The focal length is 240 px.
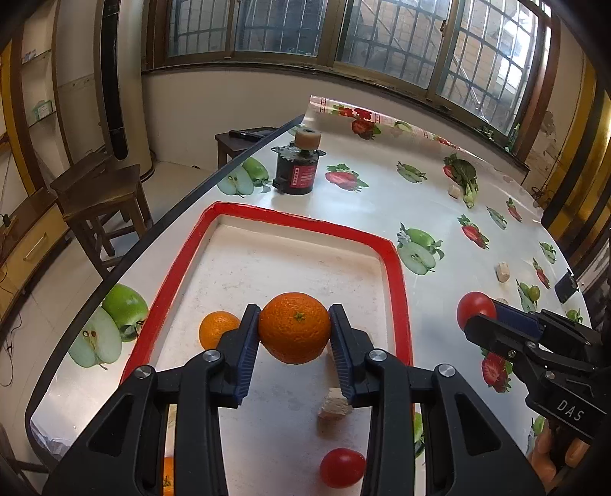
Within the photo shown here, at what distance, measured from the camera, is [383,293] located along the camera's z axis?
232 mm

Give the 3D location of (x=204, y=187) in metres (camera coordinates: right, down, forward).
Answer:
(-0.125, -0.088, 0.307)

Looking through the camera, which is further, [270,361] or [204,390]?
[270,361]

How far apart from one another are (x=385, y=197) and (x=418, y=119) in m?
1.048

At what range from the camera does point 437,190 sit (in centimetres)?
42.7

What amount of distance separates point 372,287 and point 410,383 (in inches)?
6.81

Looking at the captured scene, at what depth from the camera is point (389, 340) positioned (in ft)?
0.634

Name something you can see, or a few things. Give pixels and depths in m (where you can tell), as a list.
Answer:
- pale tan chunk [334, 406]: 0.133 m
- smaller orange [217, 329]
- tray [395, 263]: 0.229 m
- small red tomato [342, 467]
- red label [298, 172]: 0.302 m
- table [382, 206]: 0.343 m

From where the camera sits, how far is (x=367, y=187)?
37.4 cm

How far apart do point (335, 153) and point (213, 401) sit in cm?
47.4

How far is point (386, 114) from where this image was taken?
106.5cm

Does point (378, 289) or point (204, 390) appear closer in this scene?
point (204, 390)

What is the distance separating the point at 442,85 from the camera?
0.888 meters

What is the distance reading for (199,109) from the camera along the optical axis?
52.90 inches

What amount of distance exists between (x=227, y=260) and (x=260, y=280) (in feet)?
0.130

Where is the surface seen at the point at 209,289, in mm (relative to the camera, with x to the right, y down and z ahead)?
(-76, 35, 203)

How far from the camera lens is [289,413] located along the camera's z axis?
143 mm

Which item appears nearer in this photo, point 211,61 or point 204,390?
point 204,390
